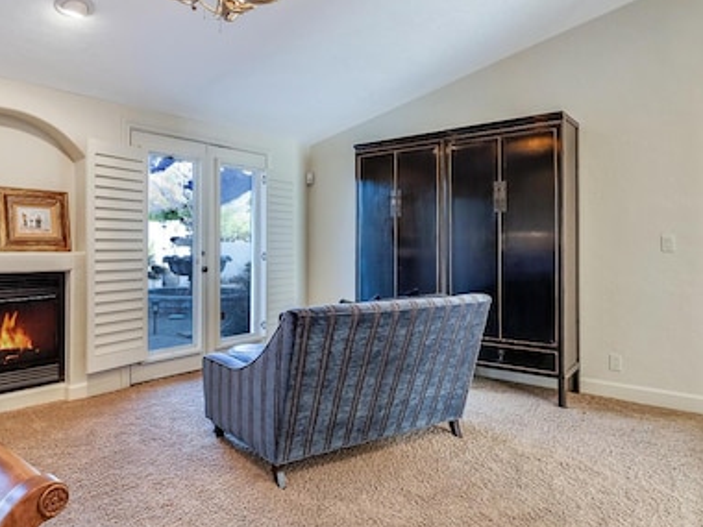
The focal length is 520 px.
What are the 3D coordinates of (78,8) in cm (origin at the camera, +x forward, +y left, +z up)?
(283, 157, 147)

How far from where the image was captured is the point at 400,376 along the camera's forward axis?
8.93ft

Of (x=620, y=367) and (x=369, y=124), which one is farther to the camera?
(x=369, y=124)

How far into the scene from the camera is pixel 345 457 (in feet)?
9.25

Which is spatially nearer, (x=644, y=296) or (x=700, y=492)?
(x=700, y=492)

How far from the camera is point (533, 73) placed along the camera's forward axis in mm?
4459

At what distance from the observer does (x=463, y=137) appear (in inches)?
165

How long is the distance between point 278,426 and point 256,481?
0.34m

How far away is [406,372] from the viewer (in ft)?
8.99

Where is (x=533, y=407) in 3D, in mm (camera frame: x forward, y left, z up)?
(3876, -1262, -1022)

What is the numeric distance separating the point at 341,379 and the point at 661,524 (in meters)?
1.43

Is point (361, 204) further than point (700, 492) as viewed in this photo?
Yes

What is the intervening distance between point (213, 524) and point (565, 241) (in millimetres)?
3002

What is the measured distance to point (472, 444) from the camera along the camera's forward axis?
311 centimetres

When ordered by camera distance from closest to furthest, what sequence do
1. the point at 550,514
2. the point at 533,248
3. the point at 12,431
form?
the point at 550,514 < the point at 12,431 < the point at 533,248

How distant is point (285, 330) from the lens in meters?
2.26

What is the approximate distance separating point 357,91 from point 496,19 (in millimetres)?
1263

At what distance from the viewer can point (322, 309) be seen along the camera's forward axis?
231 cm

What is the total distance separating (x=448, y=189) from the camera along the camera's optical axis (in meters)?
4.26

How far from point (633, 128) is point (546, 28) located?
101 cm

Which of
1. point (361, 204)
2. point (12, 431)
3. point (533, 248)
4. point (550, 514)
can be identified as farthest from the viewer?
point (361, 204)

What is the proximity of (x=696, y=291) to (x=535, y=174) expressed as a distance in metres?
1.32

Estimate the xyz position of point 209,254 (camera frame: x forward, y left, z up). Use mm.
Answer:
(4636, 1305, 83)
